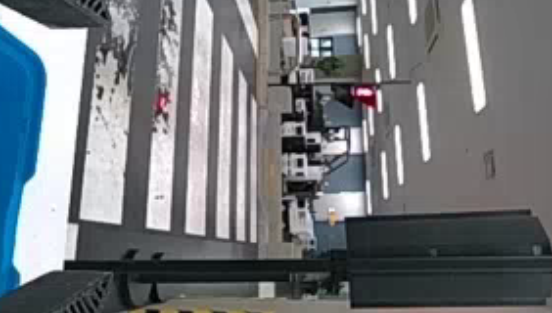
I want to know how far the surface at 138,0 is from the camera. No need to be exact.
2.5 m
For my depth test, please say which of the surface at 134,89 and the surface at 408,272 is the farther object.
the surface at 134,89
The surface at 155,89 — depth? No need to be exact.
2.7 m
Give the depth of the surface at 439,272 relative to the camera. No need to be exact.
1.6 m
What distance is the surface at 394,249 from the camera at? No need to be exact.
1.6 m
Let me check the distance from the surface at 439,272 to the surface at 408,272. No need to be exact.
0.1 m
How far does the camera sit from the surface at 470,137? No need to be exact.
4.2 m
